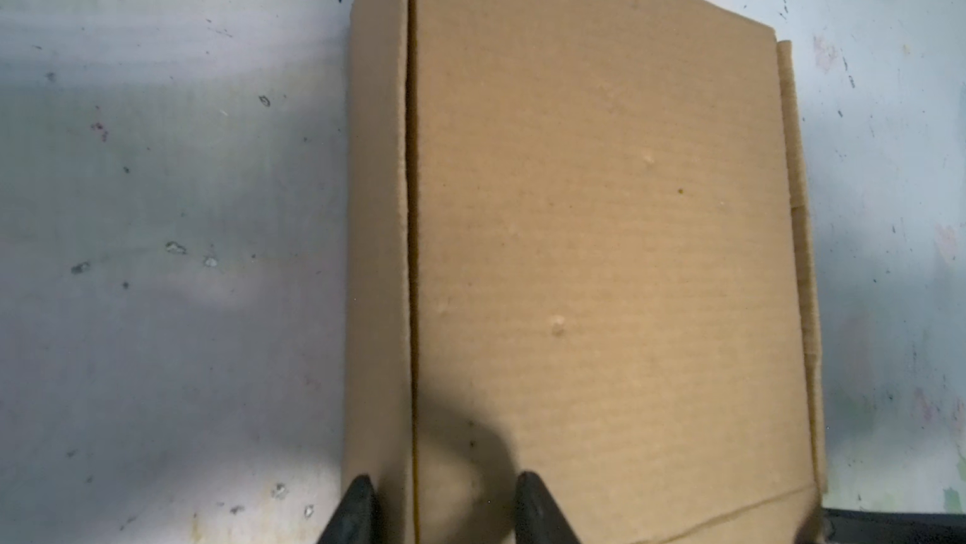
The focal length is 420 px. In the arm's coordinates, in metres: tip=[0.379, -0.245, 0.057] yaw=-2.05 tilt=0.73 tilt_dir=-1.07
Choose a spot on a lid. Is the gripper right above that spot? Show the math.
Lid: pixel (608, 227)
Spot straight below the gripper: (439, 494)
Offset right in the picture ≈ 0.049 m
Offset up in the picture ≈ 0.058 m
Picture right, in the arm's axes = (cos(yaw), sin(yaw)) = (cos(-2.05), sin(-2.05)) = (-0.461, -0.887)
Picture up, in the arm's axes = (-sin(yaw), cos(yaw)) = (0.887, -0.461)
Move = offset right * picture right + offset up * picture up = 0.049 * (-0.461, -0.887) + 0.058 * (0.887, -0.461) = (0.029, -0.070) m
Goal = tip + move = (0.379, -0.245) + (0.029, -0.070) = (0.408, -0.315) m
Length of the move = sqrt(0.029^2 + (-0.070)^2) = 0.076 m
Lined up (within 0.02 m)? 0.076 >= 0.02, so no
